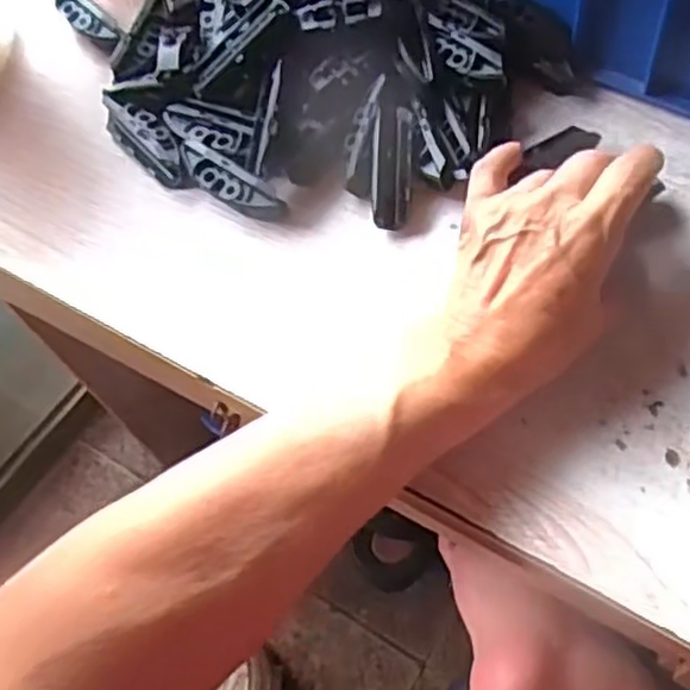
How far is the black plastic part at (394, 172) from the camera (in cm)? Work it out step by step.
Edges: (393, 99), (390, 231)
Actual size ≈ 7.3 cm
Size in pixels = √((393 - 390)² + (231 - 99)²) = 132 px
Focal length ≈ 800 px
Distance from the camera = focal length × actual size / size in pixels = 800 × 7.3 / 132 = 44.2 cm
